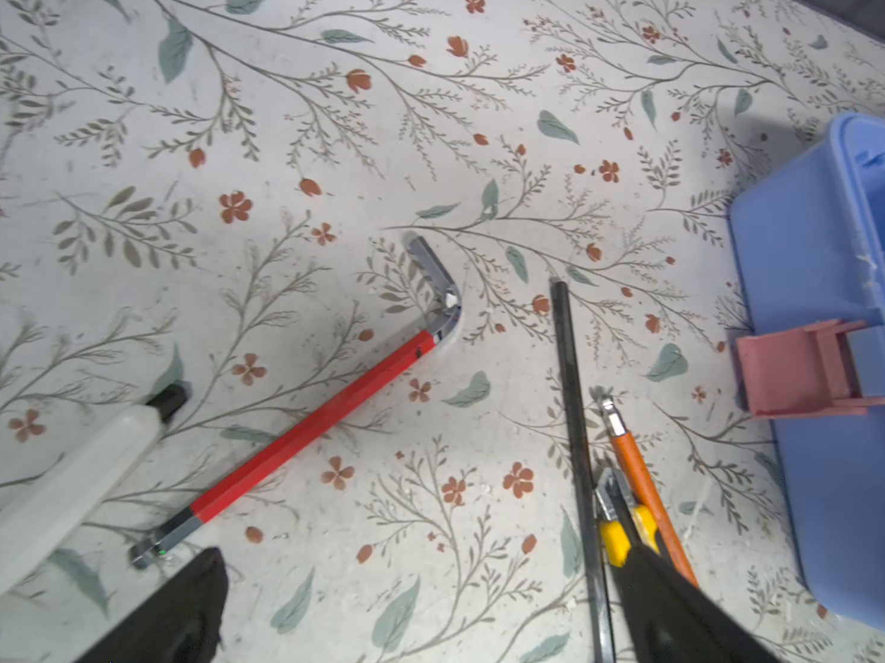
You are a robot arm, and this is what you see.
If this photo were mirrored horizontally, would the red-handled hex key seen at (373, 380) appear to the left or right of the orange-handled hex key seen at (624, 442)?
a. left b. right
b
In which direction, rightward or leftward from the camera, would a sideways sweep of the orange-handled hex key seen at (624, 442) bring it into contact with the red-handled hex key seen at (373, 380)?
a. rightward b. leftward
b
